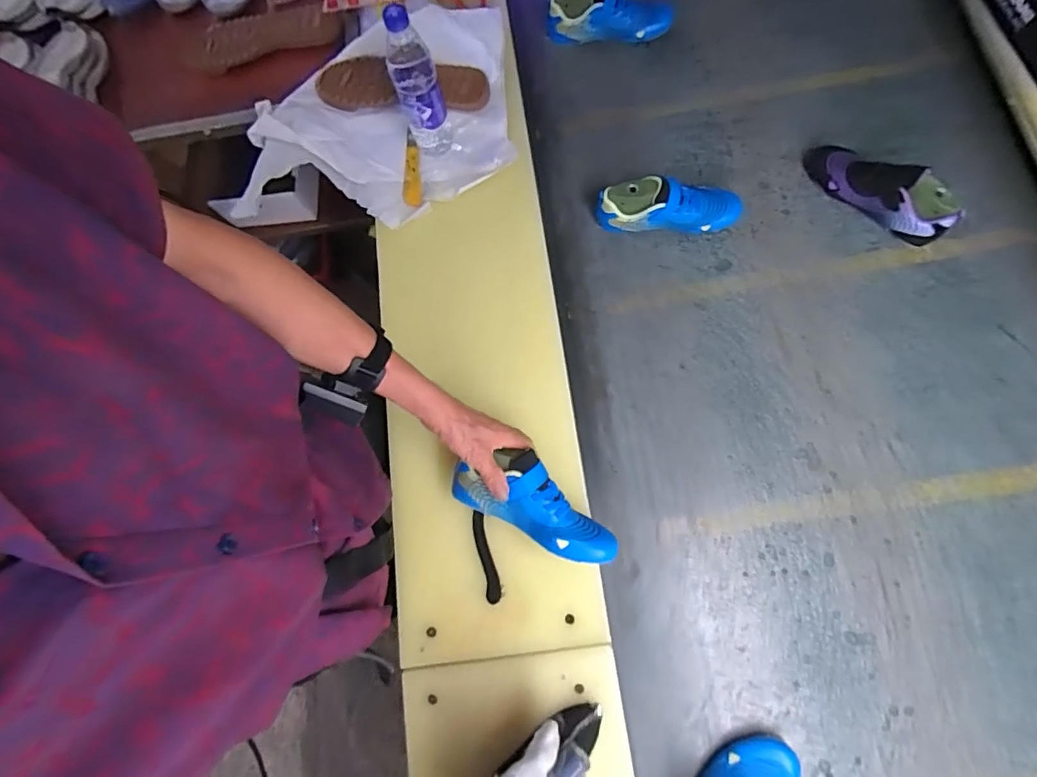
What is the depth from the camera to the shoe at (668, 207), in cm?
77.0
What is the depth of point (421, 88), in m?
0.669
